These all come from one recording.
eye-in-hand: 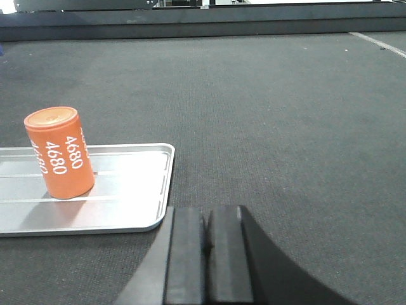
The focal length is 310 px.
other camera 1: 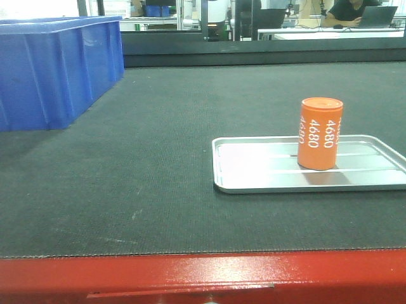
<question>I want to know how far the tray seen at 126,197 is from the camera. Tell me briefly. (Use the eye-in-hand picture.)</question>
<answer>Depth: 31cm.</answer>
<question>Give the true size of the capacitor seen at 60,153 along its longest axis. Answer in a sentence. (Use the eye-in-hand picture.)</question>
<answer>I'd guess 9cm.</answer>
